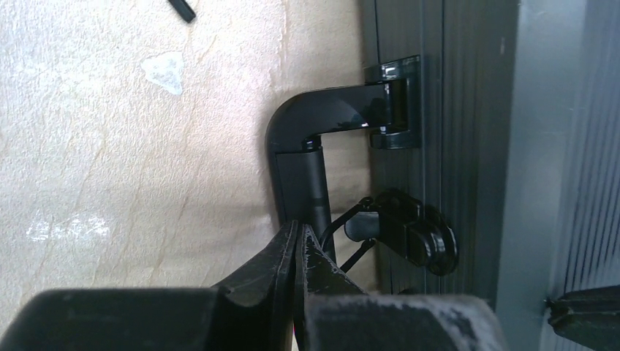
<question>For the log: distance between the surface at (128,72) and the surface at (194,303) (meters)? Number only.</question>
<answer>0.128</answer>
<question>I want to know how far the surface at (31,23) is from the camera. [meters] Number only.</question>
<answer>0.114</answer>
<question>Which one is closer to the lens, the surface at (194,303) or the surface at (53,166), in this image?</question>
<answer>surface at (194,303)</answer>
